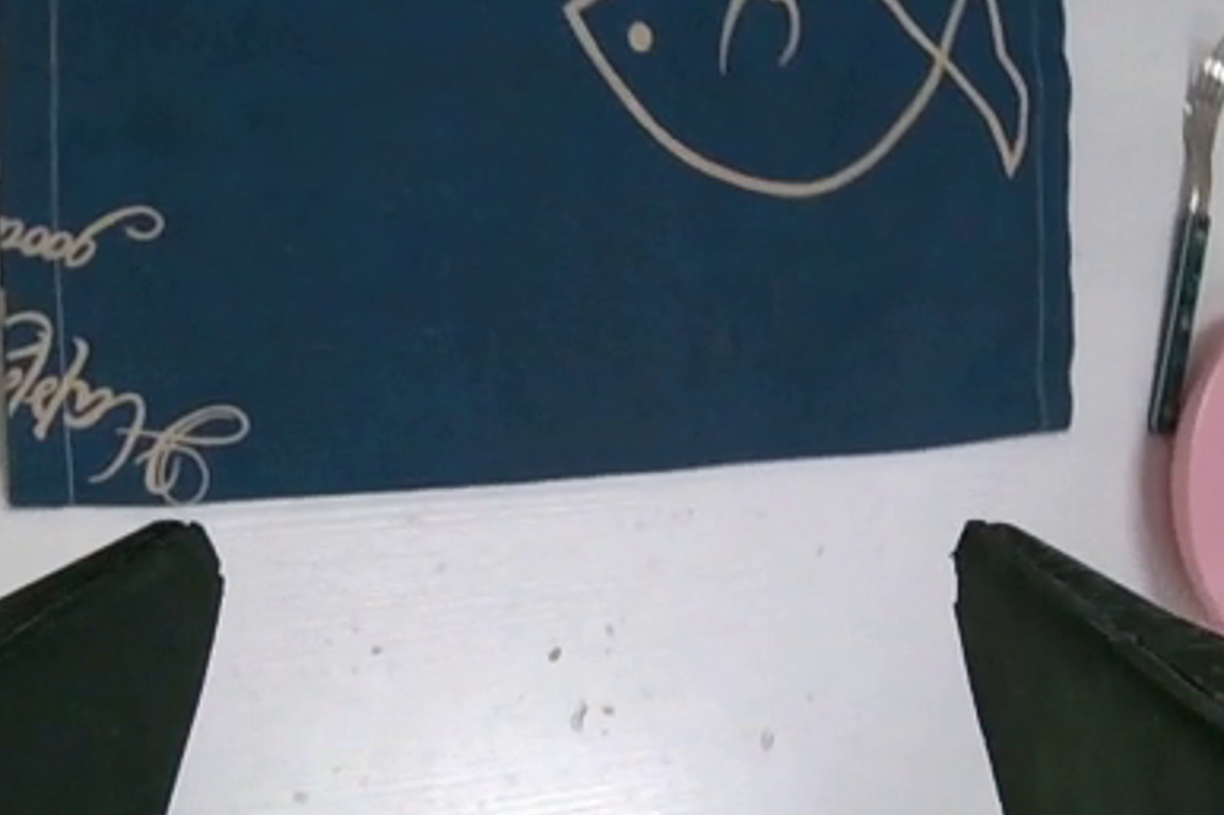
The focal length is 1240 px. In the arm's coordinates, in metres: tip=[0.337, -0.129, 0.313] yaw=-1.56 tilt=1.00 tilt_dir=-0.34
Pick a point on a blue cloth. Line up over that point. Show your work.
Blue cloth: at (534, 36)
Spot straight below the gripper: (202, 478)
Offset right in the picture ≈ 0.119 m
Offset up in the picture ≈ 0.163 m
Picture right, in the arm's axes = (cos(yaw), sin(yaw)) = (cos(-1.56), sin(-1.56)) = (0.011, -1.000)
Picture up, in the arm's axes = (-sin(yaw), cos(yaw)) = (1.000, 0.011)
Move = offset right × picture right + offset up × picture up = 0.119 × (0.011, -1.000) + 0.163 × (1.000, 0.011) = (0.164, -0.117) m
New position = tip + move = (0.337, -0.129) + (0.164, -0.117) = (0.501, -0.246) m
Length of the move = √(0.164² + (-0.117)²) = 0.201 m
Lined up before moving (within 0.02 m)? 0.201 ≥ 0.02, so no
